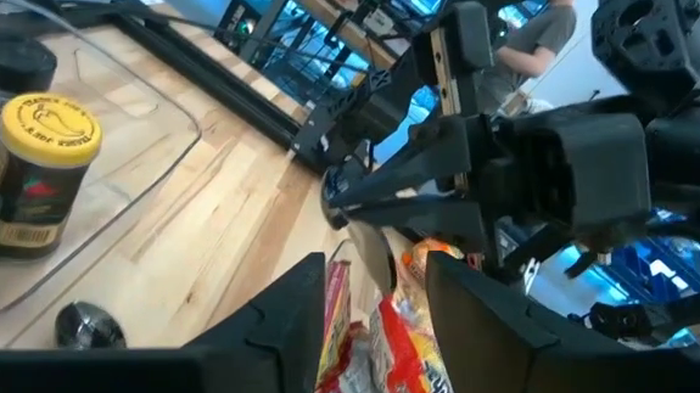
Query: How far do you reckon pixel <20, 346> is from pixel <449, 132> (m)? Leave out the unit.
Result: 0.287
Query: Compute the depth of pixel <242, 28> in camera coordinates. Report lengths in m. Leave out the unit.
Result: 2.277
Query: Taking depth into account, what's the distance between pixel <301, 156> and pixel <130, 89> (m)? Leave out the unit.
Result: 0.241
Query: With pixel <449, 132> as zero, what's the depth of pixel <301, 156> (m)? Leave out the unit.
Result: 0.393
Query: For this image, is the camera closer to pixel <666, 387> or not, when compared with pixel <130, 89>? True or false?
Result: true
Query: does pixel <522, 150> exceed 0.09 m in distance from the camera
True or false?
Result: true
